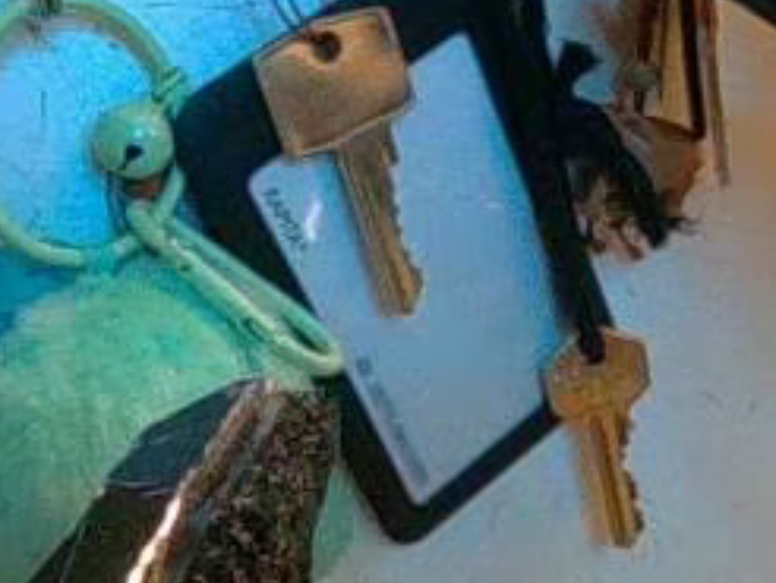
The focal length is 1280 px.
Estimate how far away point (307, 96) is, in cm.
21.6
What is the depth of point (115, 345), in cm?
19.1
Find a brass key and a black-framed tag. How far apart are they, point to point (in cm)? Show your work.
Brass key: at (335, 77), depth ≈ 21.7 cm
Black-framed tag: at (446, 408), depth ≈ 25.6 cm
Difference in the image plane ≈ 6.3 cm
Depth difference = 25.6 - 21.7 = 3.9 cm
Total distance = √(difference in the image plane² + depth difference²) = √(6.3² + 3.9²) = 7.4 cm
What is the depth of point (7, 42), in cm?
19.7
